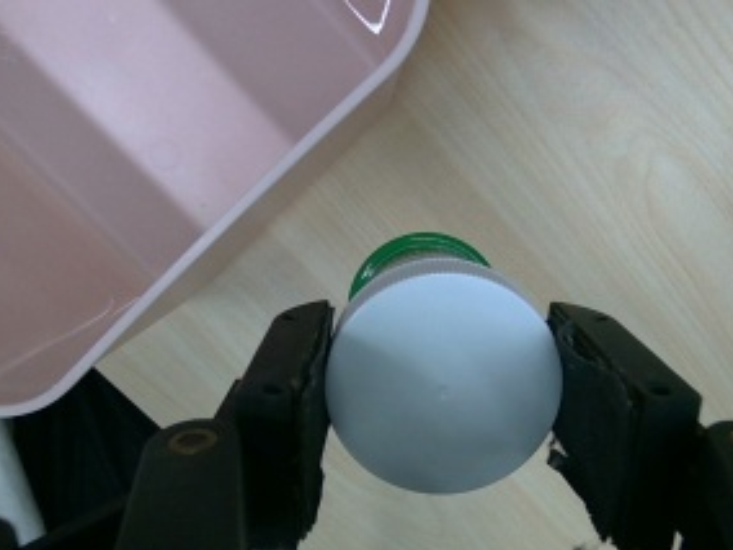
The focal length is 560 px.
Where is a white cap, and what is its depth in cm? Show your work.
Position in the image: (445, 360)
Edges: (359, 297), (523, 461)
Size in the image = sqrt((523 - 359)**2 + (461 - 297)**2) = 232 px
Real size ~ 3.8 cm
Depth = focal length * real size / size in the image = 560 * 3.8 / 232 = 9.2 cm
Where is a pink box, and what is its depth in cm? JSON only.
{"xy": [73, 130], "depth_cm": 23.9}
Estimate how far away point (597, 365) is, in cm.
7.9
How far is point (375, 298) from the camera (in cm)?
8.5
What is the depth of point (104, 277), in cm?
24.9
